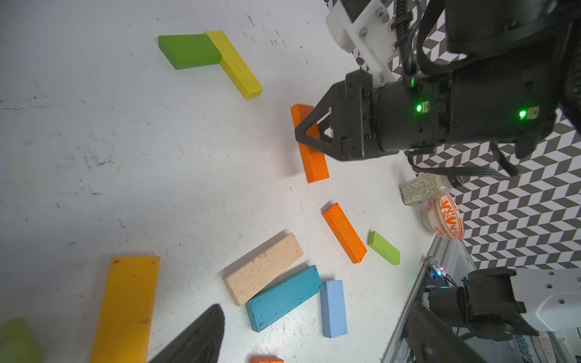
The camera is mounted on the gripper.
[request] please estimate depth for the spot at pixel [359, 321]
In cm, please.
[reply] About 28.9 centimetres
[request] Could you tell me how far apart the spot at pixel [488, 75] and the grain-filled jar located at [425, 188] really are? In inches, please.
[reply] About 13.2 inches
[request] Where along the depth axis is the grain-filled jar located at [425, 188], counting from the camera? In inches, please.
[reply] About 16.9 inches
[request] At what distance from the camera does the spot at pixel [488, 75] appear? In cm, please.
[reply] About 13.0 centimetres
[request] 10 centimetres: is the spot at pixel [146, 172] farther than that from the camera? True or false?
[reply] True
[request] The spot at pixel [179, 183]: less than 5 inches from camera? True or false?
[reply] False
